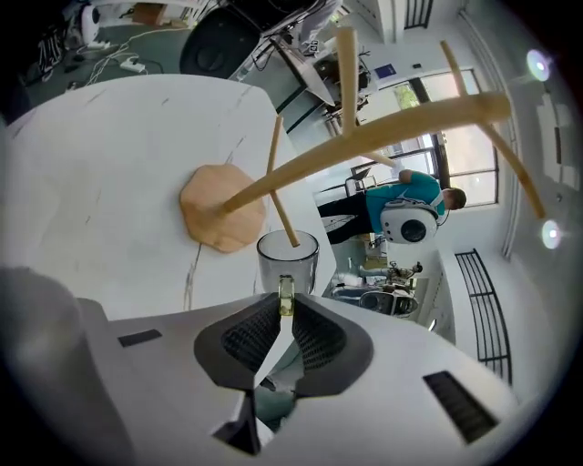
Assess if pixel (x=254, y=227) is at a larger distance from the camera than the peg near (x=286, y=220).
Yes.
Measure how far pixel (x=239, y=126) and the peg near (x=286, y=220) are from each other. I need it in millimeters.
The direct distance between pixel (x=239, y=126) and the peg near (x=286, y=220) works out to 295 mm.
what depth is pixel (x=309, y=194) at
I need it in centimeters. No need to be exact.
Pixel (x=309, y=194) sits 45 cm from the camera.
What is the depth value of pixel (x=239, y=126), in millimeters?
The range from the camera to pixel (x=239, y=126) is 272 mm.
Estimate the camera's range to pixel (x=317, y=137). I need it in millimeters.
Pixel (x=317, y=137) appears at a camera distance of 2584 mm.
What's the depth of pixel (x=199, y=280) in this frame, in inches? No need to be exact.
From the lens, pixel (x=199, y=280) is about 7 in away.
